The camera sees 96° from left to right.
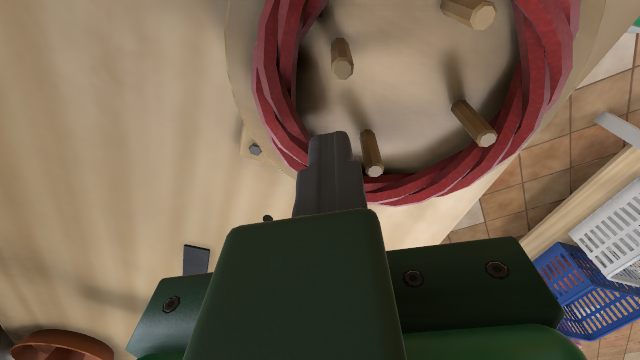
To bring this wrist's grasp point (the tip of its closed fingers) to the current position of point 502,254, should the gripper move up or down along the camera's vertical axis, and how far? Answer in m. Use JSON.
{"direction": "down", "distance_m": 0.031}

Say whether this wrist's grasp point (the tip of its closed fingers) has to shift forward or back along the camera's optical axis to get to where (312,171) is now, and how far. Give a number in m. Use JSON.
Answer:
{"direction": "back", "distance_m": 0.034}

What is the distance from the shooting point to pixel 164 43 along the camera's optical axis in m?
0.22

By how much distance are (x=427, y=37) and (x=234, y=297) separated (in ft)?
0.51

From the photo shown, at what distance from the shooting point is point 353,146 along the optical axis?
0.628ft

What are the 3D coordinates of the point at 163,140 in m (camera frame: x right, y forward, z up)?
(-0.145, 0.268, 0.037)

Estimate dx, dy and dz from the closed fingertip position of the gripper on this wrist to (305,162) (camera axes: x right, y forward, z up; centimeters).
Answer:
(-1.6, 1.6, -0.3)

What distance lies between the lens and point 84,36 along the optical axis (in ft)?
0.70

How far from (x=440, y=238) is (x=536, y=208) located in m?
1.54

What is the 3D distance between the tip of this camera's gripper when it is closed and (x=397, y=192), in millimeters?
57

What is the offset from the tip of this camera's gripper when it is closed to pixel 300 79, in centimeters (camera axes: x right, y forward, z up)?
(-1.8, 0.7, 4.4)

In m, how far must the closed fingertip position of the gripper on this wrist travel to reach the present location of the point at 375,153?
0.02

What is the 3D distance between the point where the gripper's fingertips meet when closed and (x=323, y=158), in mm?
27

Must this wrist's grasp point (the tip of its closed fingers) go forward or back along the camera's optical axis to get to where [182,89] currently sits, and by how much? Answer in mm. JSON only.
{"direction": "forward", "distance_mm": 80}

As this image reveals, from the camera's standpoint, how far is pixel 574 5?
12.4 cm

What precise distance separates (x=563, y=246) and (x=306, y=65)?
1.74 metres

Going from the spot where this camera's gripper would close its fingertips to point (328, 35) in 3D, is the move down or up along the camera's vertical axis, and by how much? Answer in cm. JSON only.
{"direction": "up", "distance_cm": 6.2}

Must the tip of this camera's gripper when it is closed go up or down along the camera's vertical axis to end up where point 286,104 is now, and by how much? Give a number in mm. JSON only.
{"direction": "up", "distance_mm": 26}

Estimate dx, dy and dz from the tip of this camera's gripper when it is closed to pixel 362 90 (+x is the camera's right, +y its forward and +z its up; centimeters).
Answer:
(1.8, 1.1, 3.8)

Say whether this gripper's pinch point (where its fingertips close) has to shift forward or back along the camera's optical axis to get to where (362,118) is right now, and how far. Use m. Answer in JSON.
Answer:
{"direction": "forward", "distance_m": 0.022}
